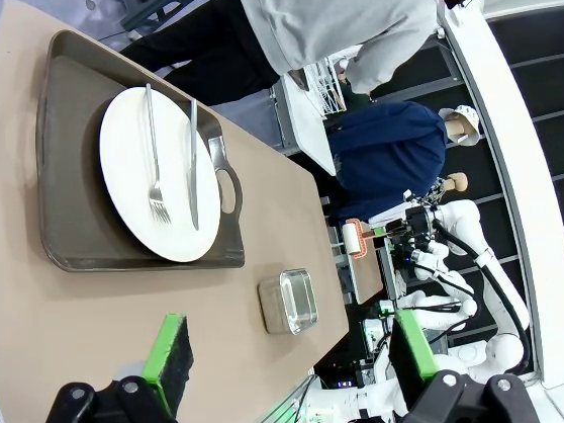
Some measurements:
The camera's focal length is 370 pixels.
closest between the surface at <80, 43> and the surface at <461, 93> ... the surface at <80, 43>
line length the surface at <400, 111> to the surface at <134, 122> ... 168 cm
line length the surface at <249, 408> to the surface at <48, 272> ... 40 cm
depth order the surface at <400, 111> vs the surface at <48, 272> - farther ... the surface at <400, 111>
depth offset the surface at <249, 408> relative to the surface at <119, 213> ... 16 cm
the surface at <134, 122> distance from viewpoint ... 46 cm
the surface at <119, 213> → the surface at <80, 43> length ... 22 cm
